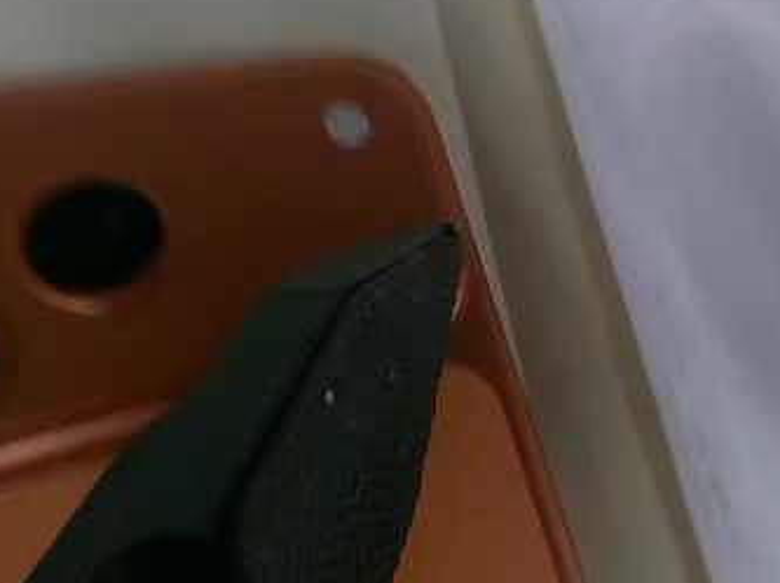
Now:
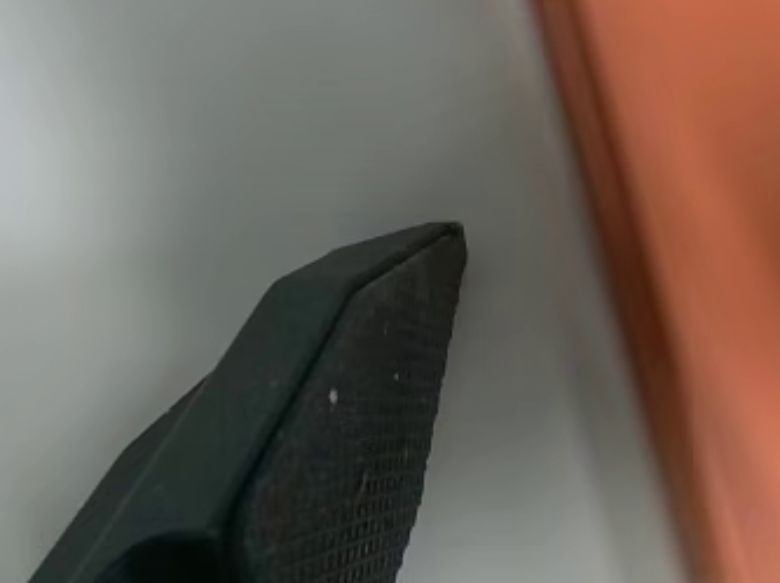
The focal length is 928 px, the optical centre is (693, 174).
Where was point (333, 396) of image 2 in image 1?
on the gripper
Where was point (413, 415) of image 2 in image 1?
on the gripper
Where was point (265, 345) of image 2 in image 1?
on the gripper
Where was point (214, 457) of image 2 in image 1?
on the gripper
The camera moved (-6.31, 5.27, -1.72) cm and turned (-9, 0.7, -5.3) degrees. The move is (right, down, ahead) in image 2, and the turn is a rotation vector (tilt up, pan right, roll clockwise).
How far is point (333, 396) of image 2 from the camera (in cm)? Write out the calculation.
Match in image 1: it moves with the camera, so can't triangulate
Estimated depth ≈ 6.7 cm
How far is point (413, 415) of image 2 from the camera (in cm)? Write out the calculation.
Match in image 1: it moves with the camera, so can't triangulate
Estimated depth ≈ 8.2 cm
